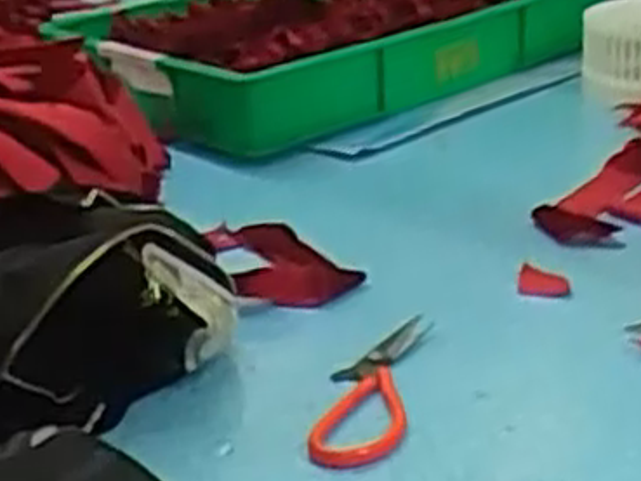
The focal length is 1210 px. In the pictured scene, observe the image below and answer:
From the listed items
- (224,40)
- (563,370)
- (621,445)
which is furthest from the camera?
(224,40)

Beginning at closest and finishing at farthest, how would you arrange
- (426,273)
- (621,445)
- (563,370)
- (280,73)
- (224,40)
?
(621,445) → (563,370) → (426,273) → (280,73) → (224,40)

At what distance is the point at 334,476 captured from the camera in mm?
620

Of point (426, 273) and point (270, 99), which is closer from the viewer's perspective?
point (426, 273)

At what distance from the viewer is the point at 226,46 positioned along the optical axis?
3.948 feet

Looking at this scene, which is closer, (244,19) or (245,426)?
(245,426)

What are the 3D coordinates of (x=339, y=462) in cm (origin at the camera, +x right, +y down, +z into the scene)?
(1.0, 11.5, 62.8)

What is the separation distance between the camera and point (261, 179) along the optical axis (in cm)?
103.9

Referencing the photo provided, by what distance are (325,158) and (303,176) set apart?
42 millimetres

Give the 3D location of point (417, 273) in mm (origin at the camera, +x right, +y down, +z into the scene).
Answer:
(65, 22, 806)

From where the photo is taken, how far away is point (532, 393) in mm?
686

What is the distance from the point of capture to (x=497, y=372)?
27.75 inches

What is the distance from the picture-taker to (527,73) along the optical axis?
119.2 centimetres

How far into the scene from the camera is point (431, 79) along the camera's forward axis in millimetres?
1141

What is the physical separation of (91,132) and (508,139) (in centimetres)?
36.8

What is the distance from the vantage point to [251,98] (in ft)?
3.482

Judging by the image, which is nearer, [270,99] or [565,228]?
[565,228]

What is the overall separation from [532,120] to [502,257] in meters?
0.296

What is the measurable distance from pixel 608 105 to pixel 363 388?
0.518 metres

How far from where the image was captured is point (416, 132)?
1.098 meters

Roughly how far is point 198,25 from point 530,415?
27.11 inches

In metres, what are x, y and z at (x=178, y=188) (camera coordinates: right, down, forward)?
(-0.122, -0.045, 1.033)

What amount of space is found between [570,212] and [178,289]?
0.338m
